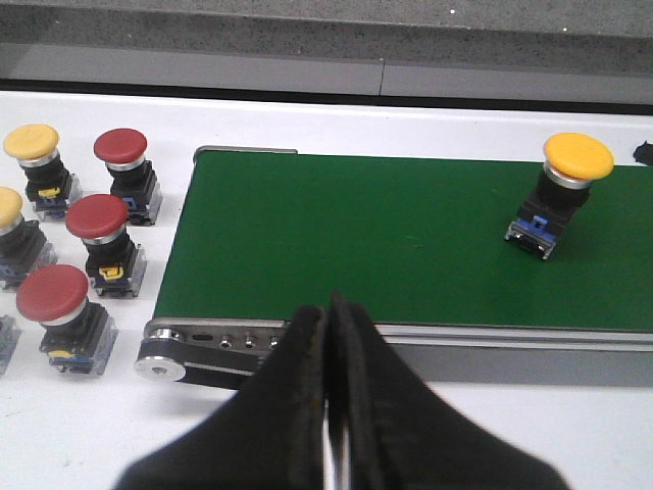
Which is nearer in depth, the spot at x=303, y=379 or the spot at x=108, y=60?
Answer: the spot at x=303, y=379
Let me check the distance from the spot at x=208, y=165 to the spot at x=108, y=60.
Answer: approx. 23.6 cm
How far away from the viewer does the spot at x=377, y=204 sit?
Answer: approx. 35.5 cm
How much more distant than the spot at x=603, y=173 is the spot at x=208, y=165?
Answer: approx. 9.3 cm
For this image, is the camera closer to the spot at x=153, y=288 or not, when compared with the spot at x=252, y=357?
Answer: no
